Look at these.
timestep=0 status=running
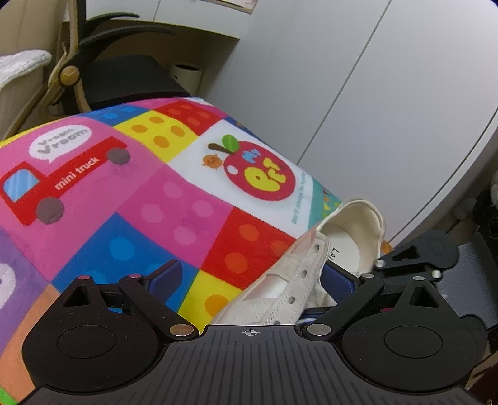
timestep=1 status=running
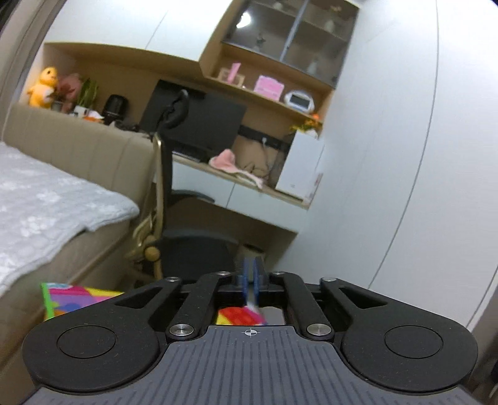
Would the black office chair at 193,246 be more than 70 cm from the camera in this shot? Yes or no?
yes
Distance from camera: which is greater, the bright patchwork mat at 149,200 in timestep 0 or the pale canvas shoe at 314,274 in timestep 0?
bright patchwork mat
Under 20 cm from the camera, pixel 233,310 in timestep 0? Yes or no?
yes
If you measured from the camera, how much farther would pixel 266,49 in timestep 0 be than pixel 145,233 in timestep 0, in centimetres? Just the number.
62.0
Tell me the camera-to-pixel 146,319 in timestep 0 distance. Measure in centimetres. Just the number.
6.7
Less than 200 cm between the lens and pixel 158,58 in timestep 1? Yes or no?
yes
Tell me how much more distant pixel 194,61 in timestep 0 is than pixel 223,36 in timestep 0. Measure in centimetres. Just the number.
23.7
